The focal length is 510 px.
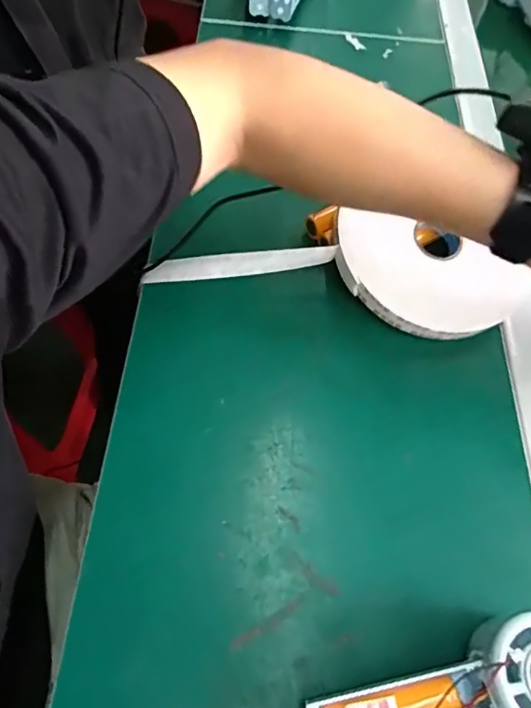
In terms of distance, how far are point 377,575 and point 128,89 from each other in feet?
1.038

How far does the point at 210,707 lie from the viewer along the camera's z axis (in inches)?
11.75

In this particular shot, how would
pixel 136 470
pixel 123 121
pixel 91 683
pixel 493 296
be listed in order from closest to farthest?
pixel 123 121, pixel 91 683, pixel 136 470, pixel 493 296

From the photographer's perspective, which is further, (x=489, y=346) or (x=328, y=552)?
(x=489, y=346)

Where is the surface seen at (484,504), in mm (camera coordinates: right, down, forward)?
(153, 104, 368)

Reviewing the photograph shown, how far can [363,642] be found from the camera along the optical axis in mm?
318

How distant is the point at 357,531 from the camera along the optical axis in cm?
35.0

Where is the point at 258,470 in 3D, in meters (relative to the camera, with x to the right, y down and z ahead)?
(-0.005, 0.080, 0.359)

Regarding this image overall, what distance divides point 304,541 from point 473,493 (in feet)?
0.420

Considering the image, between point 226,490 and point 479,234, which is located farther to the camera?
point 226,490

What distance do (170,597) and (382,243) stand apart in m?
0.300

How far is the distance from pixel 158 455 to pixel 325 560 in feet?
0.428

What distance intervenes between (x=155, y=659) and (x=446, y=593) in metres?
0.181

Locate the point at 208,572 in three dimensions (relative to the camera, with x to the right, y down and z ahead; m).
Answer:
(-0.036, 0.137, 0.331)

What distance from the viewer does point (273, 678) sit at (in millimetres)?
308

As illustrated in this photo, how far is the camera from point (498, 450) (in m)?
0.388

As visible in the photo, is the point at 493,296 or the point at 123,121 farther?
the point at 493,296

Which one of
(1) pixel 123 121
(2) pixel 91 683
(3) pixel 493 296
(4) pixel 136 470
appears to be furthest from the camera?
(3) pixel 493 296

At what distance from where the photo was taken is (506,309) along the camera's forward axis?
0.406 m

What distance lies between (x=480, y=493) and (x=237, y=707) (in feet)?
0.686

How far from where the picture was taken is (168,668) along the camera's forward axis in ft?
1.002

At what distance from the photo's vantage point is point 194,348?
400 millimetres

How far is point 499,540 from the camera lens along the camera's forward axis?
0.352 meters
